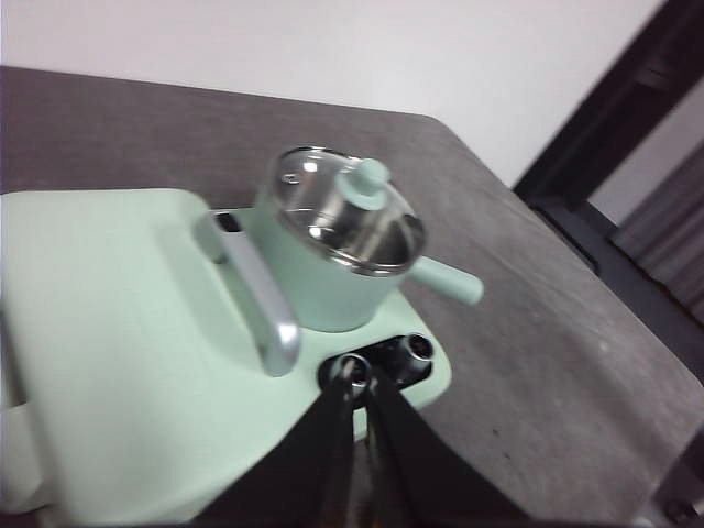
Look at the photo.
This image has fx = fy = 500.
Actual length of the lid at (336, 198), please. A rough figure will do.
The true length of the lid at (336, 198), not its pixel size, is 0.15 m.
What depth does the camera see the lid at (336, 198) at? A rough figure will do.
The z-distance from the camera to the lid at (336, 198) is 0.42 m.
Checking: how far is the chrome handle at (255, 290) from my camera right now? A rough figure will do.
The camera is separated from the chrome handle at (255, 290) by 0.35 m.
